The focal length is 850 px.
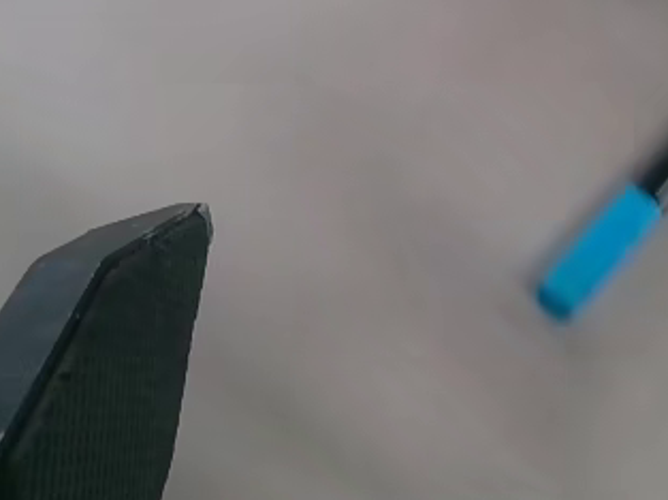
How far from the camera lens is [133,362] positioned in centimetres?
7.9

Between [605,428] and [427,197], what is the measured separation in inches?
2.19

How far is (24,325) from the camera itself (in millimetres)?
70

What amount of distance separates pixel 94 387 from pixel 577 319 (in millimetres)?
109

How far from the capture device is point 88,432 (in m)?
0.07

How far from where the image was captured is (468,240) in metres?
0.17

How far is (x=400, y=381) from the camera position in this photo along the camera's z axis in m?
0.15

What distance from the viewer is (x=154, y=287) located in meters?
0.09

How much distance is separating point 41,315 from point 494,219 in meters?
0.11

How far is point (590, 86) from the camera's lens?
0.19 meters

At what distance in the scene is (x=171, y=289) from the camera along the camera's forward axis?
9.0 centimetres

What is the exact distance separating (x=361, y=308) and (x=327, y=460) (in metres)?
0.03

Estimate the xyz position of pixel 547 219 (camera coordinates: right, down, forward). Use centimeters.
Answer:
(4.4, -0.6, 16.9)

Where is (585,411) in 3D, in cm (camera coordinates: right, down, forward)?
(4.5, 2.9, 14.9)

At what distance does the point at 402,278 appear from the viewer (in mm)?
159

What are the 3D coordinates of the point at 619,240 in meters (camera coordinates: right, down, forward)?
(0.058, -0.002, 0.165)

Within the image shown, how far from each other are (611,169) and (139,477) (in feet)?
0.42
